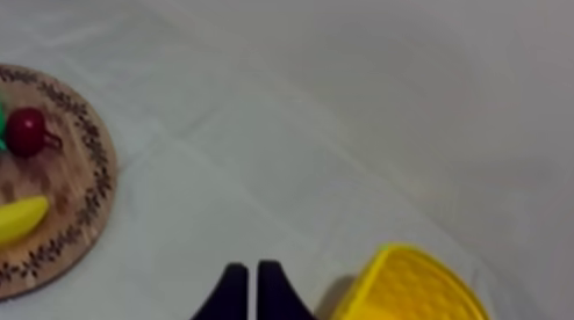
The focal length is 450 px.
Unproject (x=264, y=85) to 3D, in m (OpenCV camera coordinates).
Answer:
(-0.033, -0.112, 0.667)

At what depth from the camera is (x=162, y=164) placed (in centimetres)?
49.3

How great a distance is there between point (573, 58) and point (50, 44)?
68.7 centimetres

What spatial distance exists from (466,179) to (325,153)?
0.709 feet

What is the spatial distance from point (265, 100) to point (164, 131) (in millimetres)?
174

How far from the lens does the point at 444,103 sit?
23.50 inches

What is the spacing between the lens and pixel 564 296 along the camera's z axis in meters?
0.646

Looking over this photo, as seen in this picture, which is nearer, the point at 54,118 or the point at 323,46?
the point at 54,118

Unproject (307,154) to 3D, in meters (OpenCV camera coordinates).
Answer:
(0.027, -0.007, 0.611)

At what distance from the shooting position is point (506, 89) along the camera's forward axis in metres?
0.548

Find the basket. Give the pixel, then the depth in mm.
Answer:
[413,319], 481 mm

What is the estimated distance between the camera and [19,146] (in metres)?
0.384

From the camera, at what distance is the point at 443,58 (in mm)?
568

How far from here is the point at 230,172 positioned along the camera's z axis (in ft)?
1.743

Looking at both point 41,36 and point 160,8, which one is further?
point 160,8

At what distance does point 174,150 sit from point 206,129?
0.195 ft

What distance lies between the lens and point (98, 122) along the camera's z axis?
450 millimetres

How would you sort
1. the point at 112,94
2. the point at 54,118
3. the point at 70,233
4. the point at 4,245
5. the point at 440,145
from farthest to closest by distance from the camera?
1. the point at 440,145
2. the point at 112,94
3. the point at 54,118
4. the point at 70,233
5. the point at 4,245
